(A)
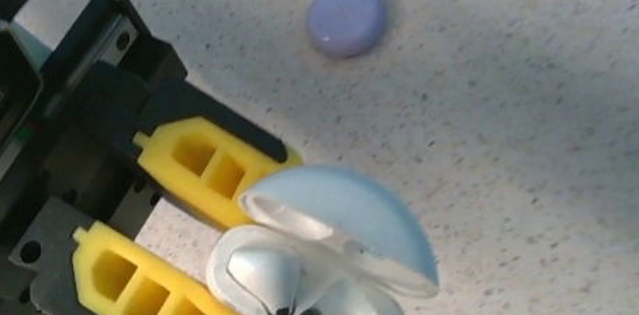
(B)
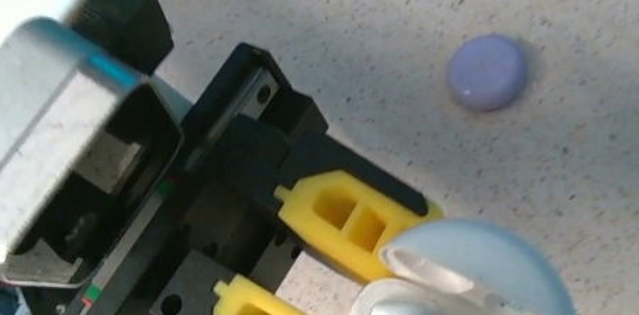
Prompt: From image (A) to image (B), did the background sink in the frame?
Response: Yes

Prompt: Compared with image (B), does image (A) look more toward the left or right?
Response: Right

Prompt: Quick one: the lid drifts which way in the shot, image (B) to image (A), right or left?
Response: Left

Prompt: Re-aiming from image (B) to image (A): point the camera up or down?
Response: Down

